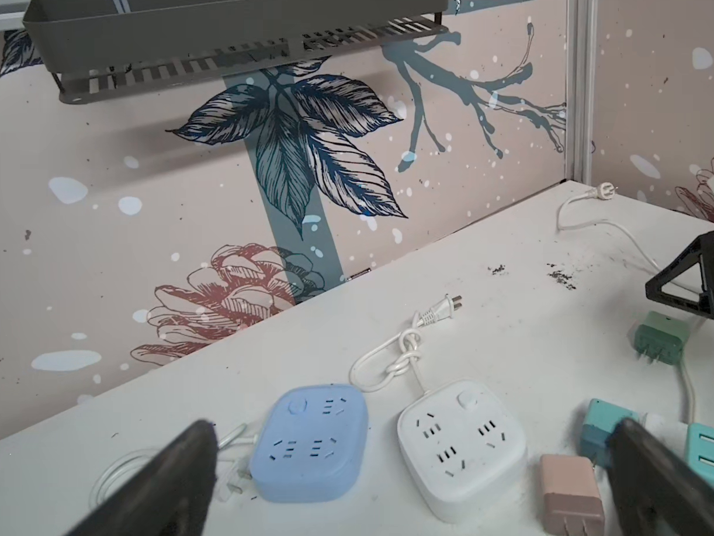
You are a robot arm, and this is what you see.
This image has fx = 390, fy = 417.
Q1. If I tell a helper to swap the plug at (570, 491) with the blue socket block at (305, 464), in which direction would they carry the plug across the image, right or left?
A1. Left.

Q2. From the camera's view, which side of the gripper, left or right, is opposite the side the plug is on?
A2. Left.

